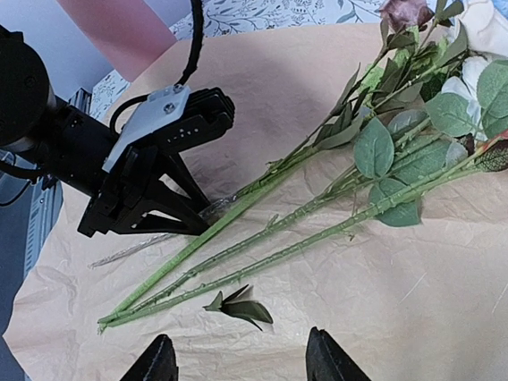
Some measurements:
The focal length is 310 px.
**Question:** If this photo were placed immediately to the left of another photo, would the green leaf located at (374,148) be closer to the join than to this photo's outer edge?
**Answer:** yes

**Question:** If the green leaf were slid left in the camera's view with the gripper held still, would the two get closer?
**Answer:** yes

**Question:** To move the paper located at (419,300) farther from the frame's centre, would a left or right pan of the camera help?
**Answer:** left

**Question:** With the gripper at the image centre, which of its sides is more likely to bump the paper located at (419,300), right or left?
**Answer:** right

